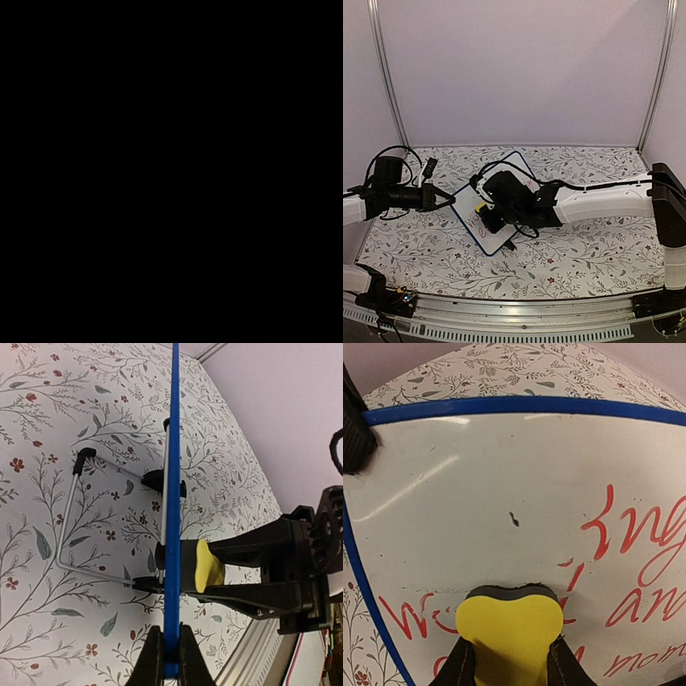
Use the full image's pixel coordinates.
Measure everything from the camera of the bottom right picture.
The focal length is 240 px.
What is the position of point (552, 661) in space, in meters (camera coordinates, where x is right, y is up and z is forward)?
(0.014, -0.052, 0.075)

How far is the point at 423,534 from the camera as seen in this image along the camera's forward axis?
3.36 inches

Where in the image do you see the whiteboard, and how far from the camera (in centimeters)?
(492, 478), 8.0 centimeters

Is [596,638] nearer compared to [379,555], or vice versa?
[379,555]

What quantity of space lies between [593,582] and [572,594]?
0.034ft

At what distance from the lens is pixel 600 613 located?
10.6 cm

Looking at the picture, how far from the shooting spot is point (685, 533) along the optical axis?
94 millimetres

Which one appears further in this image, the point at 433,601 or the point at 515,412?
the point at 433,601

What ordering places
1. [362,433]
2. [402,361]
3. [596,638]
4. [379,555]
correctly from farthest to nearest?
[402,361]
[596,638]
[379,555]
[362,433]

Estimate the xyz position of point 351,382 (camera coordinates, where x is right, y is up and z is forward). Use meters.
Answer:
(-0.065, 0.053, 0.073)

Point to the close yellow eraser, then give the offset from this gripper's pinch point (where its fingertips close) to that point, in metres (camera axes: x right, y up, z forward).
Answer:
(508, 632), offset (-0.001, 0.010, -0.015)

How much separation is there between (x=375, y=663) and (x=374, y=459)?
0.20 m

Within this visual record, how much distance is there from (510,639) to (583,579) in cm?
3.9

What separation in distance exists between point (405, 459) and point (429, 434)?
1.2 cm

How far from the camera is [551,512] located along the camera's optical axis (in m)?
0.09

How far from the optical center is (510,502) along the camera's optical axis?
0.08m

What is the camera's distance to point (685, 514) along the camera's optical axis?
3.58 inches

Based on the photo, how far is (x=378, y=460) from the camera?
7.5cm

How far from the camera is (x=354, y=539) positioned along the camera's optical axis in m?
0.08
